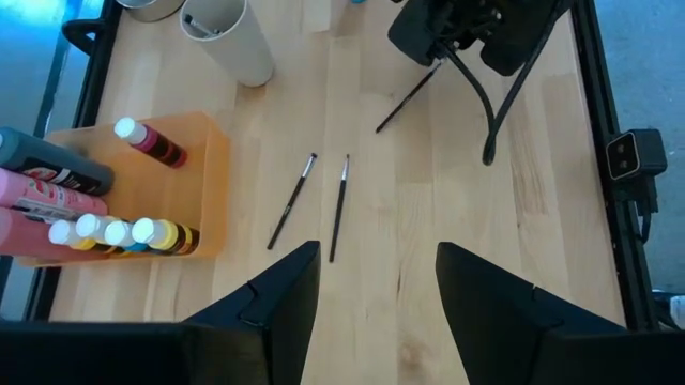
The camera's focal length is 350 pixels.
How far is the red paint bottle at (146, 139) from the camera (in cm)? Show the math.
Actual size ~ 9.9 cm
Edge pixels: (117, 123), (184, 161)
Size in the image = sqrt((184 - 117)**2 + (161 - 123)**2) = 77 px
Distance from the camera = focal length * actual size / size in the image = 350 * 9.9 / 77 = 45.0 cm
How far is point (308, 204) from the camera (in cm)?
45.1
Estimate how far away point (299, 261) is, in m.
0.09
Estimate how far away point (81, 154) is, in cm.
50.8
